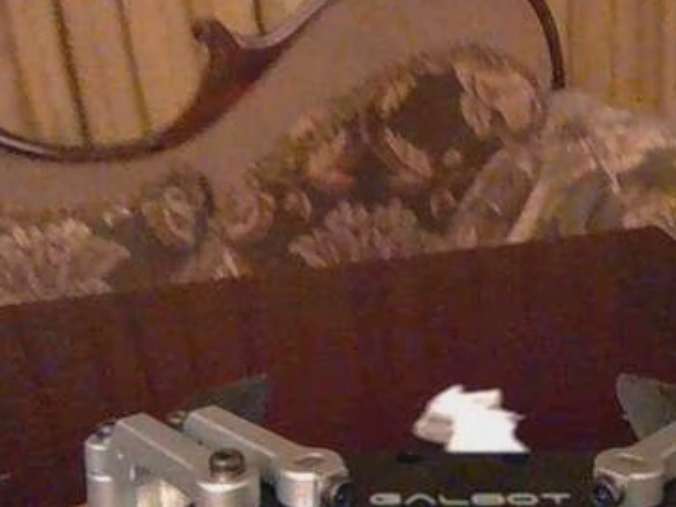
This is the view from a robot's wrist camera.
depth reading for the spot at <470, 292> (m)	0.5
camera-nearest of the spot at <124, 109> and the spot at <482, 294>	spot at <482, 294>
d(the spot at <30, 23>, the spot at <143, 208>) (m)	1.0
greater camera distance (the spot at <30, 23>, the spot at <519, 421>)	spot at <30, 23>
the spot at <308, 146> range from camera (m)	1.5
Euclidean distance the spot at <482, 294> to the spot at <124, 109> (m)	2.0
